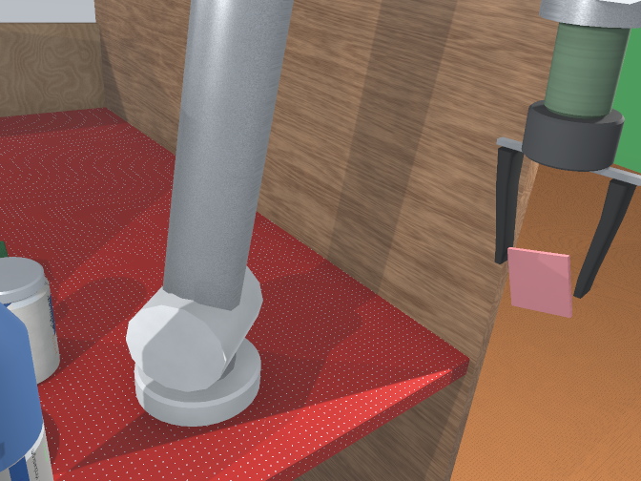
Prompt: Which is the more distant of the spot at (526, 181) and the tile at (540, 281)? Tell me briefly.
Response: The spot at (526, 181) is further.

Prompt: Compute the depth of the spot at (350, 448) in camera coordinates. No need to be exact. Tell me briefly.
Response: Roughly 43 in.

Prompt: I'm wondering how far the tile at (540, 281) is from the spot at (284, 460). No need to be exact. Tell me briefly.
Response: I'd say 13 in.

